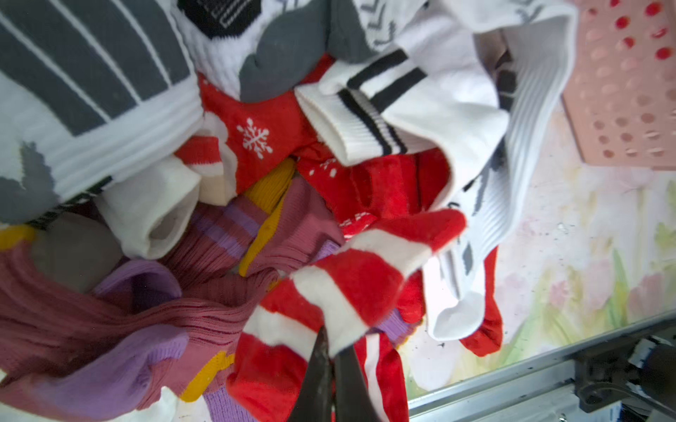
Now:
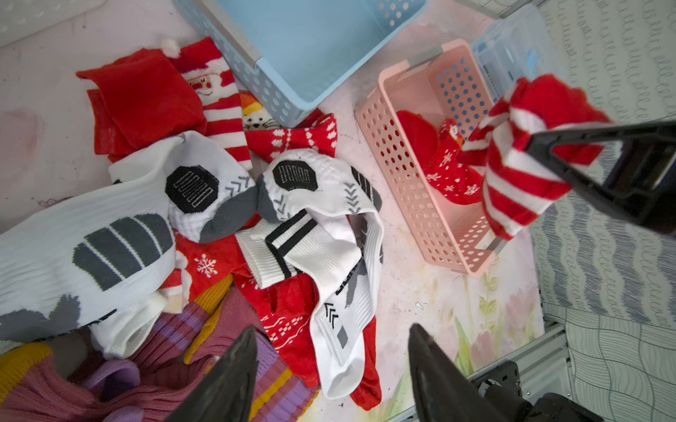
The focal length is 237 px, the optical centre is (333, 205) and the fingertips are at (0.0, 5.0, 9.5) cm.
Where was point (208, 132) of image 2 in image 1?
out of view
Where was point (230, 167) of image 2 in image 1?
out of view
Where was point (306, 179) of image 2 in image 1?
out of view
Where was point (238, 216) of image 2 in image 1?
[299, 48]
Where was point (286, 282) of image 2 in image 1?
[384, 163]
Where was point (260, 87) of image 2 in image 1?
out of view
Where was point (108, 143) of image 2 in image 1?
out of view
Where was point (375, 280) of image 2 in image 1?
[526, 173]
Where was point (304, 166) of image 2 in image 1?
out of view
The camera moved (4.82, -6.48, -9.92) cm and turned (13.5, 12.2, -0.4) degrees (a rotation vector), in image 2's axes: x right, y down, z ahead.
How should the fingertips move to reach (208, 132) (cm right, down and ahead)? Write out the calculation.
Same point in image 1: out of view, so can't triangulate
Estimated depth: about 25.4 cm
Right of the camera: about -13.3 cm
Down from the camera: about -7.4 cm
From the fingertips = (right, down, depth) - fingertips = (-13.3, -7.4, 25.4) - (0.0, 5.0, 9.5) = (-13.3, -12.4, 15.9) cm
Would the fingertips close on that exact spot? no
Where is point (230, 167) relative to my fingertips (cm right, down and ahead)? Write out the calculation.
Same point in image 1: out of view, so can't triangulate
Estimated depth: about 25.3 cm
Right of the camera: about -11.0 cm
Down from the camera: about -3.8 cm
From the fingertips = (right, down, depth) - fingertips = (-11.0, -3.8, 25.3) - (0.0, 5.0, 9.5) = (-11.0, -8.8, 15.8) cm
Would the fingertips close on that exact spot? no
